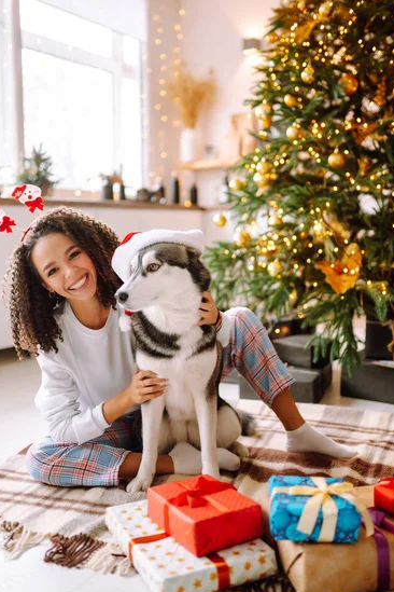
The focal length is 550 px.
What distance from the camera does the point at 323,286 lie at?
8.19ft

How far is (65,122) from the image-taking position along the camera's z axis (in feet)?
14.3

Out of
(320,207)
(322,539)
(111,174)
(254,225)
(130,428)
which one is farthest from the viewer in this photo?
(111,174)

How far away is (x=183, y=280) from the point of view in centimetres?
134

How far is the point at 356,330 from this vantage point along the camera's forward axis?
3.83m

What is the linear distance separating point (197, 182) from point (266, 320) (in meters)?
2.92

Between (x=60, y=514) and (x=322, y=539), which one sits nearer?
(x=322, y=539)

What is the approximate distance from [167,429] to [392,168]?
155cm

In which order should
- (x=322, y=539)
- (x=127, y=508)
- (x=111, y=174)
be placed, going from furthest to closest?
(x=111, y=174), (x=127, y=508), (x=322, y=539)

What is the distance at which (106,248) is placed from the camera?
1721mm

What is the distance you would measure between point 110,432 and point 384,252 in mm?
1334

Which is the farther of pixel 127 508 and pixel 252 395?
pixel 252 395

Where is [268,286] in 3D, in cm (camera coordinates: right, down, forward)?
(35, -5, 267)

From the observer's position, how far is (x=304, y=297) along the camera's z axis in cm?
257

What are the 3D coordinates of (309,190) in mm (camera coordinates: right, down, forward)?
(500, -469, 2459)

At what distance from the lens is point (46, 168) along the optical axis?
3695 mm

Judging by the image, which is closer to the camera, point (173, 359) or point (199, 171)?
point (173, 359)

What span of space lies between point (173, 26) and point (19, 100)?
83.5 inches

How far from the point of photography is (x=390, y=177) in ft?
7.48

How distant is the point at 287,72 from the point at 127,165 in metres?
2.72

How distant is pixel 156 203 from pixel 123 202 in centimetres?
55

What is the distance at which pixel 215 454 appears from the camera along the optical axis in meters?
1.50

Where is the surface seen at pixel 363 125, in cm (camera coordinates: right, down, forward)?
(74, -76, 247)
